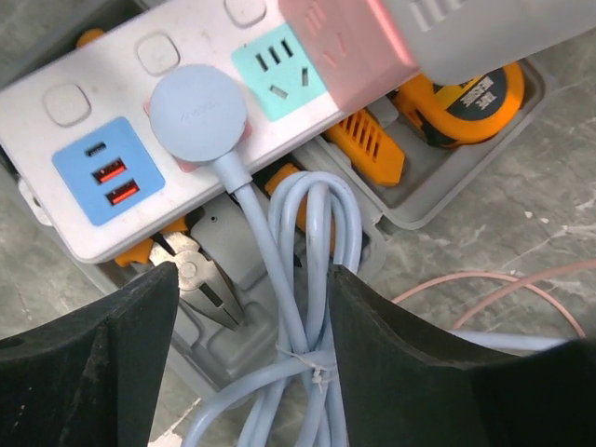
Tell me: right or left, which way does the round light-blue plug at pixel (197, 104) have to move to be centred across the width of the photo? right
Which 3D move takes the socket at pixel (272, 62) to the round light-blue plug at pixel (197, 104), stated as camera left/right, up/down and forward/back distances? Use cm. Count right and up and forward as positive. [-2.8, -2.4, -2.0]
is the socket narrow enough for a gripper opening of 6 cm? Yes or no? yes
